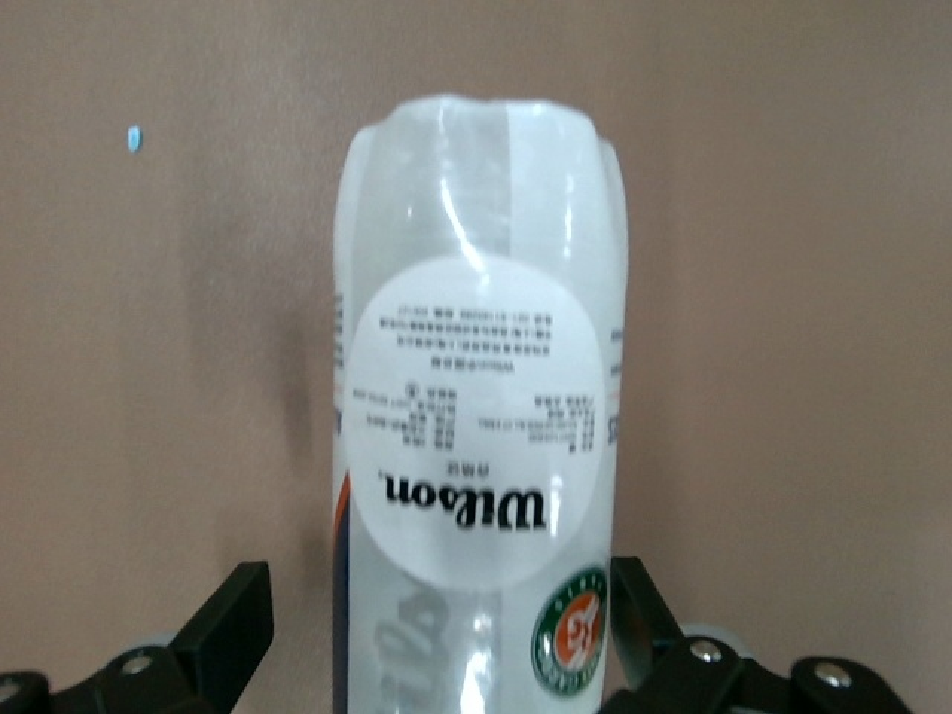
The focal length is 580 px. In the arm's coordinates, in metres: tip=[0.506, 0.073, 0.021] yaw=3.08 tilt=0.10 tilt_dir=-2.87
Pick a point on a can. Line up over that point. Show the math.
Can: pixel (476, 446)
Where the gripper would land: (441, 568)
Error right in the picture ~ 0.006 m
Error up in the picture ~ 0.045 m
Picture right, in the arm's axes = (cos(yaw), sin(yaw)) = (cos(3.08), sin(3.08)) = (-0.998, 0.062)
Picture up, in the arm's axes = (-sin(yaw), cos(yaw)) = (-0.062, -0.998)
Move = error right * picture right + error up * picture up = 0.006 * (-0.998, 0.062) + 0.045 * (-0.062, -0.998) = (-0.009, -0.045) m
New position = tip + move = (0.506, 0.073) + (-0.009, -0.045) = (0.497, 0.028) m
Length of the move = sqrt((-0.009)**2 + (-0.045)**2) = 0.046 m
Lined up before the move (within 0.02 m)? 0.046 >= 0.02, so no
